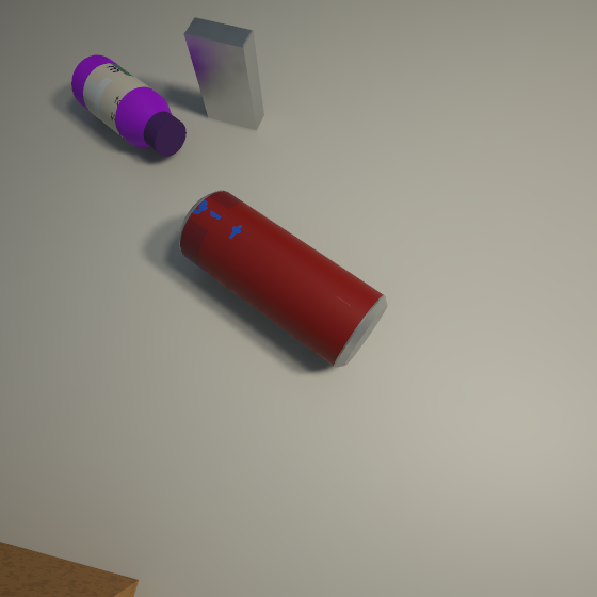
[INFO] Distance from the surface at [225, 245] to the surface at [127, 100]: 15cm
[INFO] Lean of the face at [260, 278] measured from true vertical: 54 degrees
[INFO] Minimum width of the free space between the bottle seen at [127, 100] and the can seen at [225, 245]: 7cm
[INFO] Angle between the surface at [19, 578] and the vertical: 0 degrees
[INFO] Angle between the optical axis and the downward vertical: 22 degrees
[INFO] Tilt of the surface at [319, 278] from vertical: 82 degrees
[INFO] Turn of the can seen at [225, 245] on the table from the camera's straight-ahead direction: 49 degrees
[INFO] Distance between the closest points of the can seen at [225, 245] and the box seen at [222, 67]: 9cm
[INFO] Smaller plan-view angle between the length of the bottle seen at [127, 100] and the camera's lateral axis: 41 degrees
